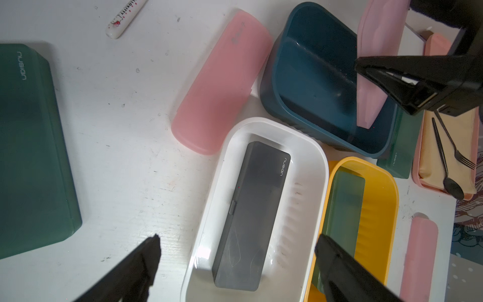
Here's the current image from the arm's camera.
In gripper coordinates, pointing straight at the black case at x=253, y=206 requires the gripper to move down.
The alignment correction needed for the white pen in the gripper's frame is 6 inches left and 5 inches up.
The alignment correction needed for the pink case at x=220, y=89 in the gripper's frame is 1 inch left and 2 inches up.
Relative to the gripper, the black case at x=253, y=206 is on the right.
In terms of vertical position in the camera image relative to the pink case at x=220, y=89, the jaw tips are further down.
